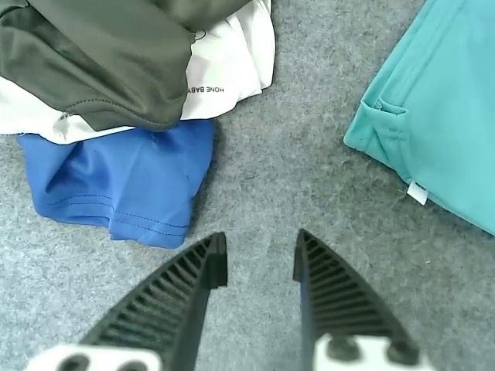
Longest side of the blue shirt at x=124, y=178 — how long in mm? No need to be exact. 121 millimetres
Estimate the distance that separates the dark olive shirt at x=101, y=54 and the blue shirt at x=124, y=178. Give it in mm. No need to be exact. 78 millimetres
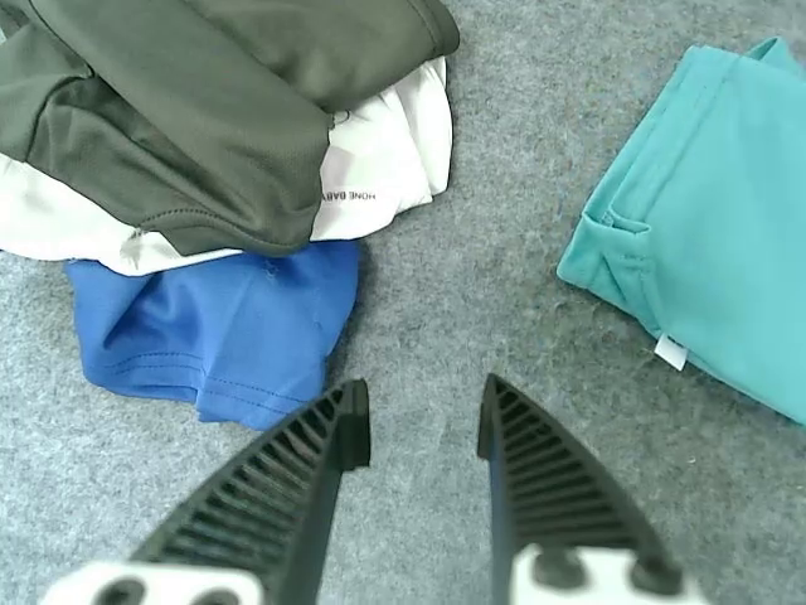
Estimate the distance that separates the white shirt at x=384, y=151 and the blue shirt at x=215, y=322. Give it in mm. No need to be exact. 111 millimetres
